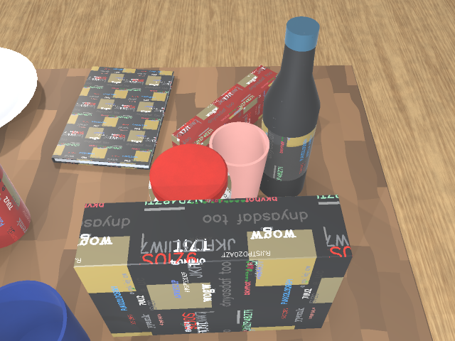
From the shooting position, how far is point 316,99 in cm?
47.0

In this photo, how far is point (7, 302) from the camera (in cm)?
41.6

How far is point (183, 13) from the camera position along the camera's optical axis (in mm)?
2444

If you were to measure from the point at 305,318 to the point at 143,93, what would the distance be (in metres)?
0.406

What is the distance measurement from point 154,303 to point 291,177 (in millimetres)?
223

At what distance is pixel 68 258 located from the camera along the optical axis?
1.720ft

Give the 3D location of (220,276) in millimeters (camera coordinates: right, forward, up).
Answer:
(-5, 371, -86)

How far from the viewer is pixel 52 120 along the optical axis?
665 millimetres

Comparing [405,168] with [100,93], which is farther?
[405,168]

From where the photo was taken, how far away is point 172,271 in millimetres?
360

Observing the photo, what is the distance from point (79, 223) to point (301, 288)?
0.293 metres

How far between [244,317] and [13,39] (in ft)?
7.534

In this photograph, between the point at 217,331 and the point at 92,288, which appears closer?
the point at 92,288

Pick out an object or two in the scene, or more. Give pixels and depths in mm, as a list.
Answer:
- book [116, 118]: 652 mm
- cup [242, 150]: 540 mm

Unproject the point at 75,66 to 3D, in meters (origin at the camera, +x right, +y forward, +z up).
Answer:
(-0.717, 2.164, 0.492)

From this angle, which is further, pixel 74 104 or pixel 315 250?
pixel 74 104

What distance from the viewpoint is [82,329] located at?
0.435 meters

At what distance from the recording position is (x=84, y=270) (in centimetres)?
35.2
